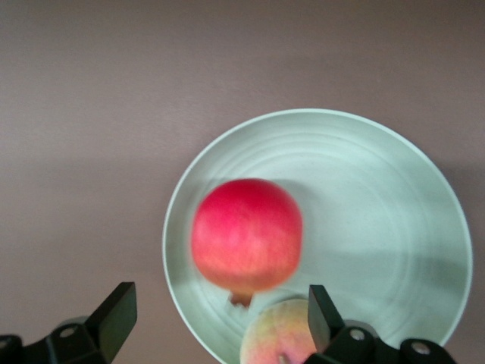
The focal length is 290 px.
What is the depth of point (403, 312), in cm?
22.5
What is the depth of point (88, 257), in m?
0.29
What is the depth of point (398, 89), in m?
0.22
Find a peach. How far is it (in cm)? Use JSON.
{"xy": [284, 337], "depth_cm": 19.7}
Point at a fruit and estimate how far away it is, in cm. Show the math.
Position in the image: (246, 234)
Edges: (202, 273), (293, 200)
Size in pixels = sqrt((293 - 202)^2 + (273 - 200)^2) = 117 px
Real size ≈ 7.8 cm
Depth = focal length * real size / size in pixels = 290 * 7.8 / 117 = 19.3 cm
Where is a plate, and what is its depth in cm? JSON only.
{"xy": [379, 205], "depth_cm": 22.8}
